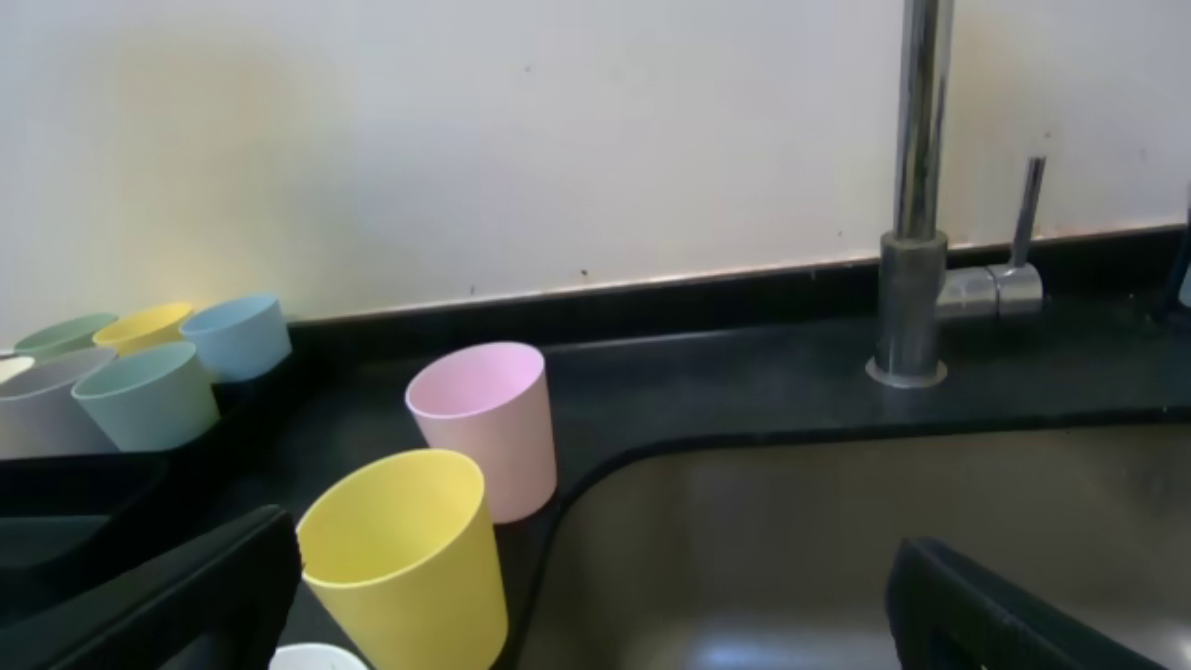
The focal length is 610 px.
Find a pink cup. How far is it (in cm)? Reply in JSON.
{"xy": [488, 427], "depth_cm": 30.5}
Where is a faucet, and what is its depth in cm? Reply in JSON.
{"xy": [910, 187], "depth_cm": 35.0}
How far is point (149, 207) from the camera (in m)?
0.533
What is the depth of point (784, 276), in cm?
47.2
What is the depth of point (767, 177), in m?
0.459
